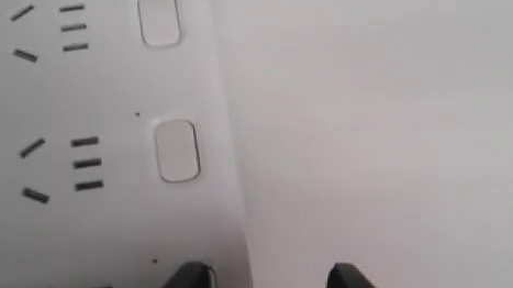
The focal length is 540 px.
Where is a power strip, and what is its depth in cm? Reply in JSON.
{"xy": [107, 184], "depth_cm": 15.4}
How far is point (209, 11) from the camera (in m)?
0.170
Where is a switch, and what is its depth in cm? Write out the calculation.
Pixel: (158, 13)
Endpoints: (141, 20), (178, 16)
Size in the image = √((178 − 141)² + (20 − 16)²) = 37 px
Real size ≈ 1.1 cm
Depth = focal length × real size ÷ size in the image = 540 × 1.1 ÷ 37 = 16.1 cm
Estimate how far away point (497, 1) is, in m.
0.202
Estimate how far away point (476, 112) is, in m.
0.191
